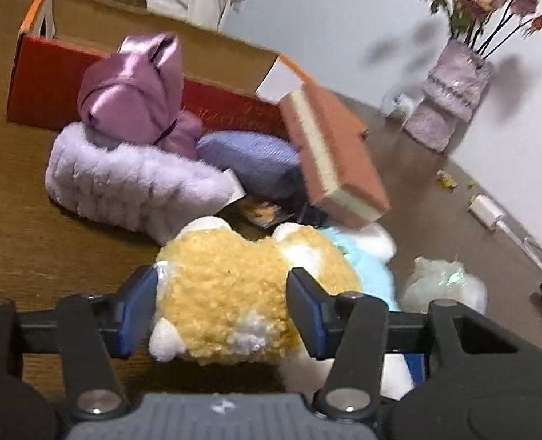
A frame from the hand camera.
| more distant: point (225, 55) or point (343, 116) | point (225, 55) |
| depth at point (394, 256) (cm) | 39.5 |
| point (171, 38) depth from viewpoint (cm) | 23.0 |
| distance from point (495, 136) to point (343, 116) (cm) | 69.0 |
